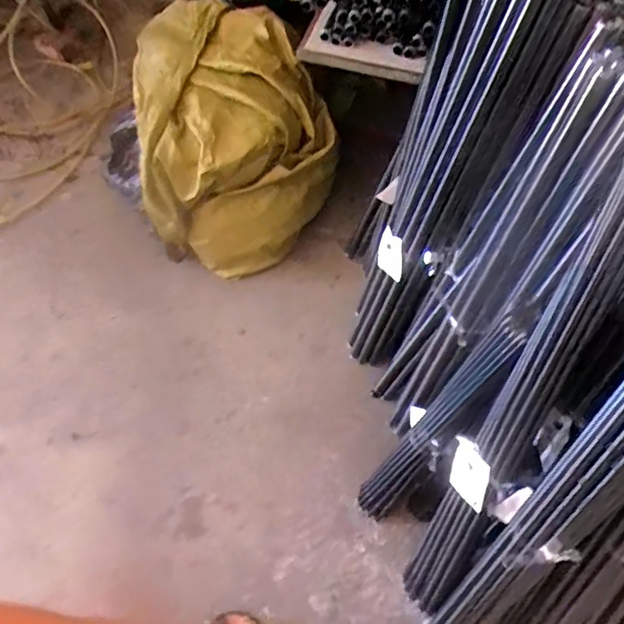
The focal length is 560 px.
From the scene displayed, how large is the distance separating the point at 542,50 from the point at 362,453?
84.2cm

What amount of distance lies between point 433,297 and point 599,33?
0.521 m

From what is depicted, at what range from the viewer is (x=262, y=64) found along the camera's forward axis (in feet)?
3.962

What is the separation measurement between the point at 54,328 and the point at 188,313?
13.14 inches

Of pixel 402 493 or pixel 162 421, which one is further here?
pixel 162 421

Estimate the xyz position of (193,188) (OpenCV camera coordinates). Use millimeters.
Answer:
(-267, -280, 1258)

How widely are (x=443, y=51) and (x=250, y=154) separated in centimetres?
50.8

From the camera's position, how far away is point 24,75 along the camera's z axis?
5.339 ft

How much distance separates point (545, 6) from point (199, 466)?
3.405 feet

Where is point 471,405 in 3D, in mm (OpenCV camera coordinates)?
(262, 153, 929)

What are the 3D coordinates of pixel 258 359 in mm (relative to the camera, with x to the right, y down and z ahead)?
(-127, 111, 1324)

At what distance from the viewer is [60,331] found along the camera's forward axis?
1426mm

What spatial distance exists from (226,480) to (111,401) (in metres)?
0.338

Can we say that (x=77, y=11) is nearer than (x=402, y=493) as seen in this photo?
No

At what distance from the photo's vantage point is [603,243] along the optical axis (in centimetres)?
65.7

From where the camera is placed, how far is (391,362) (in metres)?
1.236

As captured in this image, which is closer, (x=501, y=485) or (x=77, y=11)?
(x=501, y=485)

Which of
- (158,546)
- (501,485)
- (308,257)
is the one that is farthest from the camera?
(308,257)

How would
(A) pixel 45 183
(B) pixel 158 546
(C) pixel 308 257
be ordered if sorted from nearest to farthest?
(B) pixel 158 546
(C) pixel 308 257
(A) pixel 45 183

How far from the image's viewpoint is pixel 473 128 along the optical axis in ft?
2.690

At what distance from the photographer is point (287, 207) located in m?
1.340

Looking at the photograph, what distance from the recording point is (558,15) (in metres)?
0.697

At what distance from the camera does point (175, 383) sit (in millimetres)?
1319
